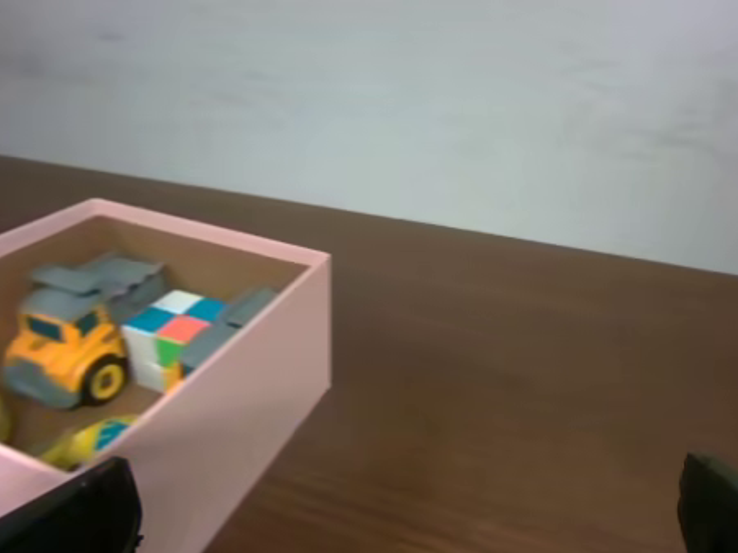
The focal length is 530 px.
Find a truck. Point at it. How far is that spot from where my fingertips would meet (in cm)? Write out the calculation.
Where the fingertips would meet: at (393, 487), depth ~ 9.5 cm
Truck: at (66, 370), depth ~ 31.4 cm
Forward = object depth - fingertip depth = 31.4 - 9.5 = 21.9 cm
Right of the fingertips ~ -19.5 cm
Down from the fingertips ~ 1.2 cm
Straight-line distance = sqrt(forward**2 + right**2 + down**2) = sqrt(21.9**2 + (-19.5)**2 + 1.2**2) = 29.3 cm
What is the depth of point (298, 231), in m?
0.60
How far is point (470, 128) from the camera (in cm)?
57.3
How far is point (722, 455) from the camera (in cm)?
34.2
